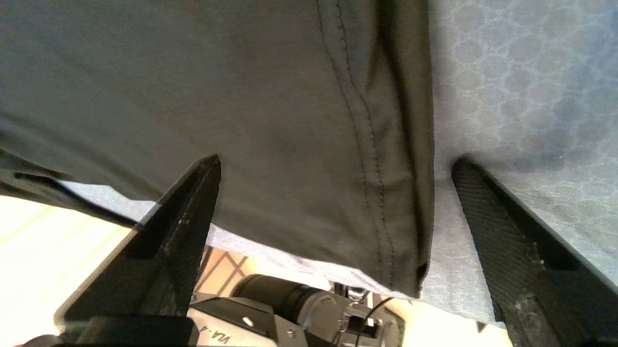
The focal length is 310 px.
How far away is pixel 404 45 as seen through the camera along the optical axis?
85mm

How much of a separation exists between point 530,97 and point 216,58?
0.340ft

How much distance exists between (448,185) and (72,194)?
1.352ft

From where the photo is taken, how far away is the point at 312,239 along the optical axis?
0.169 metres

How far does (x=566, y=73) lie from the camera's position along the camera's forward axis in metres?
0.072

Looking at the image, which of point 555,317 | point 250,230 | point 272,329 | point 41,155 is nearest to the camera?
point 555,317

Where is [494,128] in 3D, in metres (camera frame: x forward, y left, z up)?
(0.087, -0.052, 0.013)

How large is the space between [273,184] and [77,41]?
0.112 meters

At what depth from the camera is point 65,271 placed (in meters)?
1.180

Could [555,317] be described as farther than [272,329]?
No

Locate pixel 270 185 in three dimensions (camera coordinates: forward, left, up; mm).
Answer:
(157, 21, -6)

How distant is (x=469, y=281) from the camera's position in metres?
0.147

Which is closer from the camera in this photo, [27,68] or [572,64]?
[572,64]

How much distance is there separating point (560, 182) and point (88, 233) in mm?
1569

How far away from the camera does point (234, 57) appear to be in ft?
0.374

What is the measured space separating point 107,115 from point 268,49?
126 millimetres

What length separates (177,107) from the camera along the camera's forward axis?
143mm

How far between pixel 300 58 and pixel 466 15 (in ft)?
0.163

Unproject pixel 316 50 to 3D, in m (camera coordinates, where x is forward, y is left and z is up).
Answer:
(0.098, -0.001, 0.039)

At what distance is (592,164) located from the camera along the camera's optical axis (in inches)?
3.20

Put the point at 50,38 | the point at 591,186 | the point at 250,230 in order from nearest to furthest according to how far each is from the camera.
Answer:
the point at 591,186, the point at 50,38, the point at 250,230

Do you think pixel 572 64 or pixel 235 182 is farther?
pixel 235 182

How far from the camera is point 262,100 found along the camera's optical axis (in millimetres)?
122
